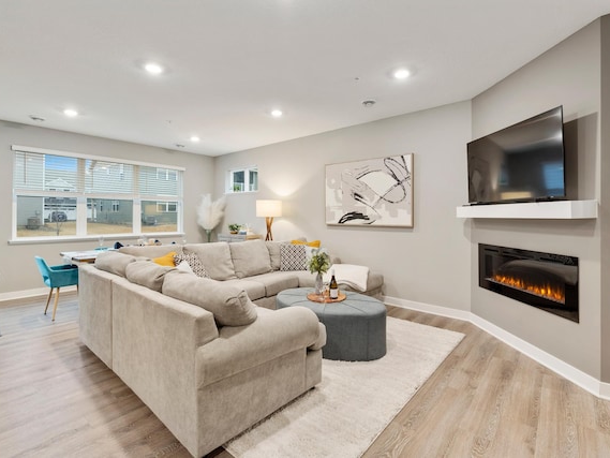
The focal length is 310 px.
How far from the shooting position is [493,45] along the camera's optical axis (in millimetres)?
2514

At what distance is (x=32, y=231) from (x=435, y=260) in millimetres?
6120

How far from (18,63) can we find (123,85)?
821 millimetres

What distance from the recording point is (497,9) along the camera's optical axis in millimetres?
2070

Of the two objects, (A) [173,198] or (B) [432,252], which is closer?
(B) [432,252]

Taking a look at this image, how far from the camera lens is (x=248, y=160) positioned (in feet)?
20.9

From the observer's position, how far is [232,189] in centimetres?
695

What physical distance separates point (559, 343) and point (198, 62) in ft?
13.0

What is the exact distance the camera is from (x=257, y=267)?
4301mm

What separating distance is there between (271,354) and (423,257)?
2.87 meters

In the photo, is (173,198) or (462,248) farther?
(173,198)

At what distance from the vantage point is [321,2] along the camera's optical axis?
2038 mm

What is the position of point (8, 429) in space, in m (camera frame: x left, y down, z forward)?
(1.77, 1.20, 1.91)

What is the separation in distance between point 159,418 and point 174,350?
0.58 metres

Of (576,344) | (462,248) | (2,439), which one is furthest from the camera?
(462,248)

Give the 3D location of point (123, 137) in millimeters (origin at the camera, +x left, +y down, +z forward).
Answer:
(3199, -1614, 5583)

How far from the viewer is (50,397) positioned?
7.33 ft

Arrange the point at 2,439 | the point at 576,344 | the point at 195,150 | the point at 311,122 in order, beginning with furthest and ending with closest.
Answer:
the point at 195,150, the point at 311,122, the point at 576,344, the point at 2,439

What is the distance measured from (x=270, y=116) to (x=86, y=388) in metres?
3.57

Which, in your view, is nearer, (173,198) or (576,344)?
(576,344)

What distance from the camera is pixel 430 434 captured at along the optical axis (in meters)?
1.79

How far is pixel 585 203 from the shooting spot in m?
2.14

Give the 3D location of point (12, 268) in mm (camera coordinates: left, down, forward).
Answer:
(4388, 597, 4800)
